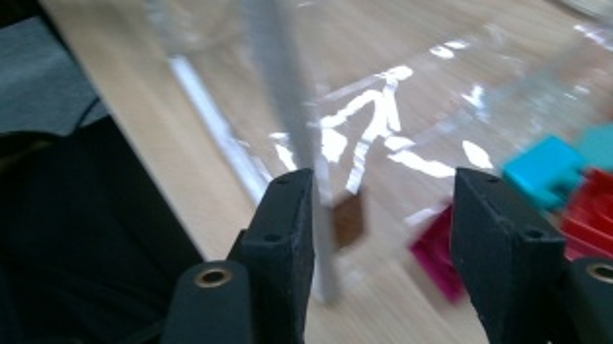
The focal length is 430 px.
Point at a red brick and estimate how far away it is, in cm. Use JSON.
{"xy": [610, 217], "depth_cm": 17.4}
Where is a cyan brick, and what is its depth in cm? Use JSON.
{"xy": [543, 172], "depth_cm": 17.8}
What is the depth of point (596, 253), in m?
0.172
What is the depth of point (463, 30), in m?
0.278
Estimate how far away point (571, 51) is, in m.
0.259
